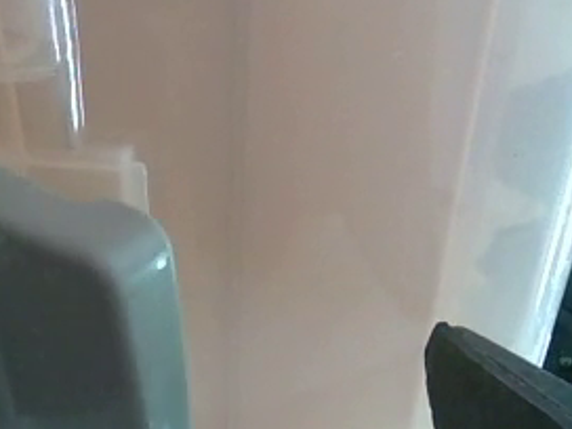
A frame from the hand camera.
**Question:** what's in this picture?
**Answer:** A very close view of a smooth, pinkish translucent surface with shiny clear plastic edges, a rounded grey plastic piece at lower left and a dark finger-like tip at lower right.

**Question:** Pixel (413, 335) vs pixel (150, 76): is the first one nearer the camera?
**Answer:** nope

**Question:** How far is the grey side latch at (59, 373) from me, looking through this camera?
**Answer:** 97 mm

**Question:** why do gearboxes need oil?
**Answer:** Oil cuts friction and wear between the gear teeth and helps carry heat away.

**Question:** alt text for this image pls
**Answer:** Blurry close-up of a translucent, pinkish plastic surface with a rounded grey part at the left and a dark gripper tip at the lower right.

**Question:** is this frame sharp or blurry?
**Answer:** Soft and a bit blurry

